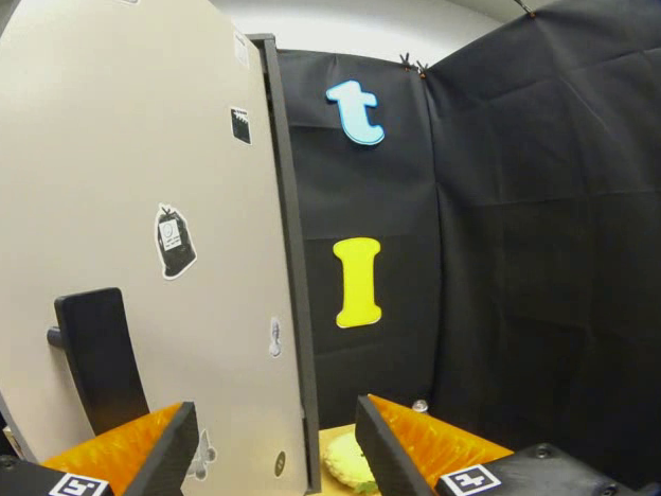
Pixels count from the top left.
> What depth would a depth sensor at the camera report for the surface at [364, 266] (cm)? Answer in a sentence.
In this image, the depth of the surface at [364, 266] is roughly 105.6 centimeters.
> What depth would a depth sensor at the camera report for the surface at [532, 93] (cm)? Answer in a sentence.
In this image, the depth of the surface at [532, 93] is roughly 77.6 centimeters.
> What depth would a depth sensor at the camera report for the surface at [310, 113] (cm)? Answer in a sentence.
In this image, the depth of the surface at [310, 113] is roughly 100.5 centimeters.
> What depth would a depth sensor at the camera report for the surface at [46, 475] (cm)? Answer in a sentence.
In this image, the depth of the surface at [46, 475] is roughly 4.8 centimeters.
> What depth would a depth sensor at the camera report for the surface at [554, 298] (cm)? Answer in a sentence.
In this image, the depth of the surface at [554, 298] is roughly 78.9 centimeters.
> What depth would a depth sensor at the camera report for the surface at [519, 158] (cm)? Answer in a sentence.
In this image, the depth of the surface at [519, 158] is roughly 87.6 centimeters.
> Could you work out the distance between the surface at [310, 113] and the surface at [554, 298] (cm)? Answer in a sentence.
The surface at [310, 113] and the surface at [554, 298] are 93.2 centimeters apart.
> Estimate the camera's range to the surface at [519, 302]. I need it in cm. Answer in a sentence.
The z-distance from the camera to the surface at [519, 302] is 90.4 centimeters.
